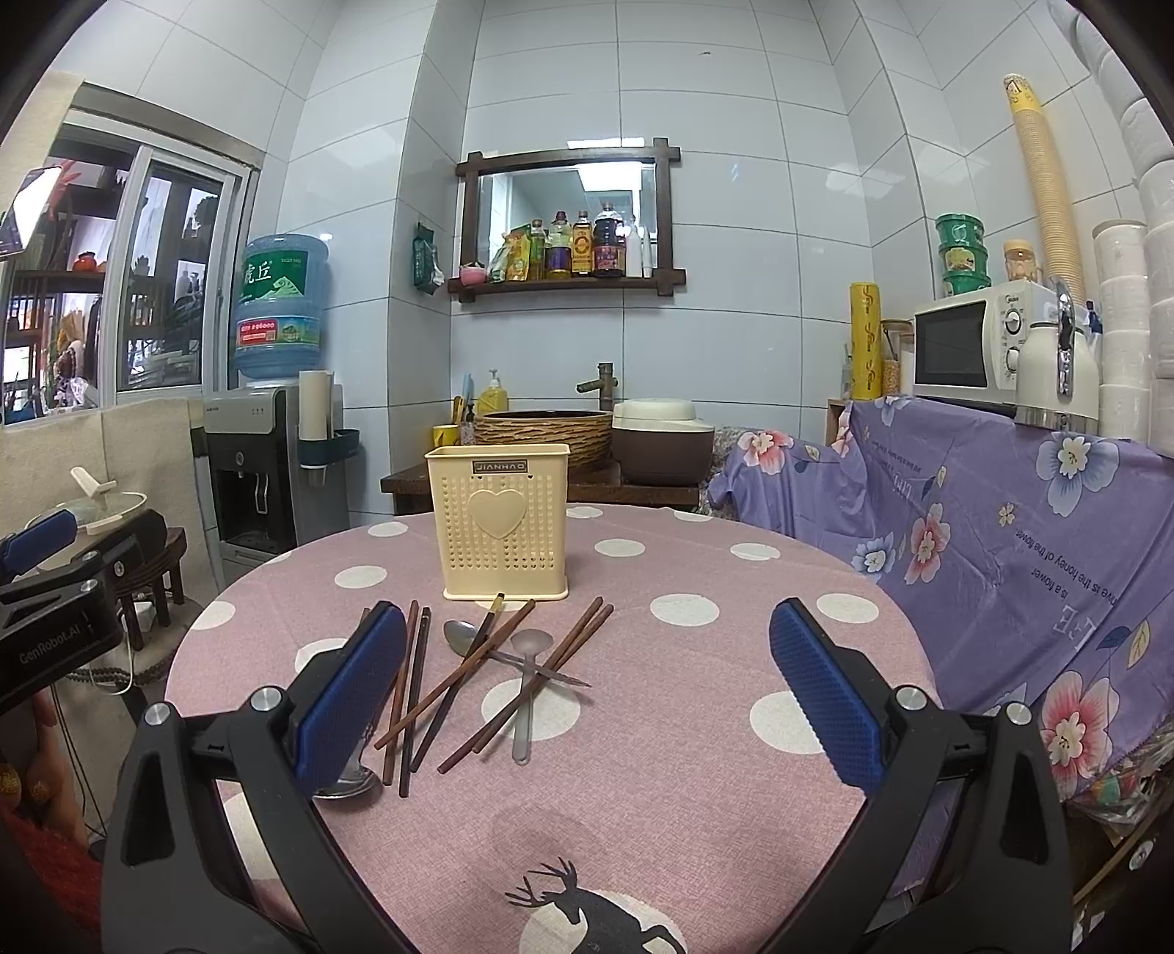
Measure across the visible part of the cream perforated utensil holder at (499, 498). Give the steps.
Real size ≈ 12.9 cm
Edges: (436, 522), (565, 522)
Size in the image = 565 − 436 = 129 px
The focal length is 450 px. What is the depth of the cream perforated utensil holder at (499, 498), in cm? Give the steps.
Depth = focal length × real size ÷ size in the image = 450 × 12.9 ÷ 129 = 45.0 cm
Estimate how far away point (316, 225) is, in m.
1.034
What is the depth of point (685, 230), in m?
1.287
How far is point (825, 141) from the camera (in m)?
1.127
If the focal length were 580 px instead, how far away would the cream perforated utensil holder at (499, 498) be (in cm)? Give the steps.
Depth = focal length × real size ÷ size in the image = 580 × 12.9 ÷ 129 = 58.0 cm
